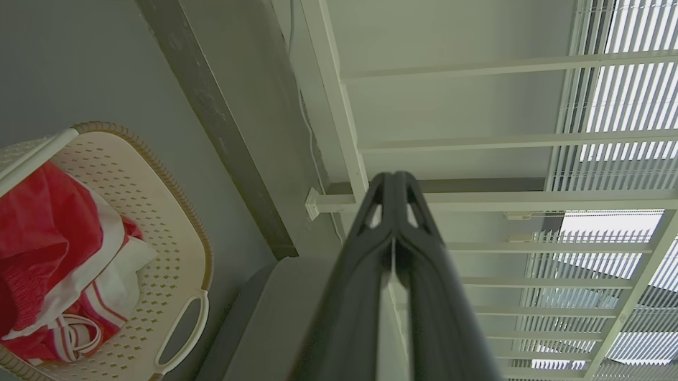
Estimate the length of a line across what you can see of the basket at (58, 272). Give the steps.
Physical size ≈ 23.8 cm
Edge pixels: (7, 369), (133, 134)
Size in the image = sqrt((133 - 7)^2 + (369 - 134)^2) = 267 px
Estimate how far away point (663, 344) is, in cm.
147.6
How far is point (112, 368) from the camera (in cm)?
40.2
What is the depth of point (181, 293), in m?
0.487
